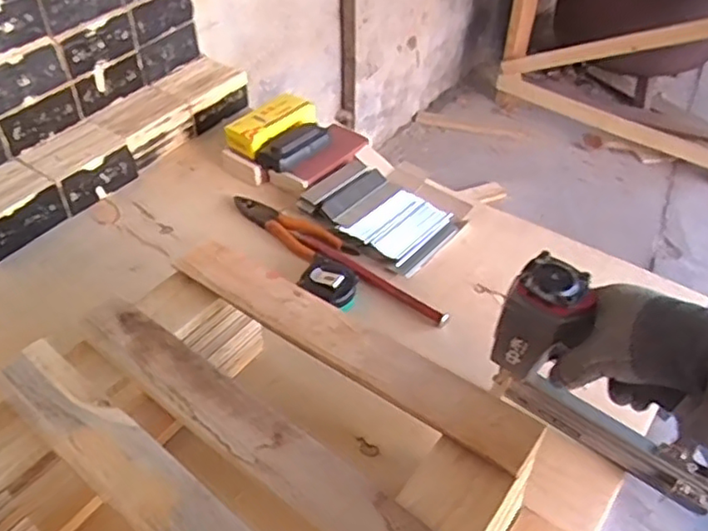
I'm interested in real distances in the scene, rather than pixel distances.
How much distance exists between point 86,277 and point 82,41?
0.33m

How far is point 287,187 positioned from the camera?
0.88 metres

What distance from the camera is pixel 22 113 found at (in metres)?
0.82

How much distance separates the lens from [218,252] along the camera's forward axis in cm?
59.3

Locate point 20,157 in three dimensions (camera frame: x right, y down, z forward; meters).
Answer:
(-0.442, -0.143, 0.832)

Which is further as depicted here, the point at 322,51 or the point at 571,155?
the point at 571,155

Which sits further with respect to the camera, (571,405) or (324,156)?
(324,156)

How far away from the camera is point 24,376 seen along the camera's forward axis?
0.48 metres

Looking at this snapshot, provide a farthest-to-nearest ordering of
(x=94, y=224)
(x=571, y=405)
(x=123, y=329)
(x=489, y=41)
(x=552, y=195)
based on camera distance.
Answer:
(x=489, y=41)
(x=552, y=195)
(x=94, y=224)
(x=571, y=405)
(x=123, y=329)

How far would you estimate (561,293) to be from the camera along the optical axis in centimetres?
52.0

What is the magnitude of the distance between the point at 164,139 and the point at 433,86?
1.29m

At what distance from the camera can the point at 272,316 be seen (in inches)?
21.09

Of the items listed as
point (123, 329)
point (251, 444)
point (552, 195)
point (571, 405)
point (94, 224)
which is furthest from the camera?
point (552, 195)

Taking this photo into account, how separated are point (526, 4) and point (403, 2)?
39.4 cm

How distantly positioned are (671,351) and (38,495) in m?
0.52

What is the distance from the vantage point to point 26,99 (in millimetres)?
814

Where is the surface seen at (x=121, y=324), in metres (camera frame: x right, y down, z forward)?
(-0.193, 0.049, 0.520)

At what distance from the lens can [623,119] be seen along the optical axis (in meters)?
1.92

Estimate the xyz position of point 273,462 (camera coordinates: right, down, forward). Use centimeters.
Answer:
(-5.6, 13.6, 43.1)

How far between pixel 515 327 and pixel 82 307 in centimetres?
49.3

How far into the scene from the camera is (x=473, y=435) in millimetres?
459

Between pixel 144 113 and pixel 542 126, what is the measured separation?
138.7cm

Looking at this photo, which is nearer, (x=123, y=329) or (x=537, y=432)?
(x=537, y=432)
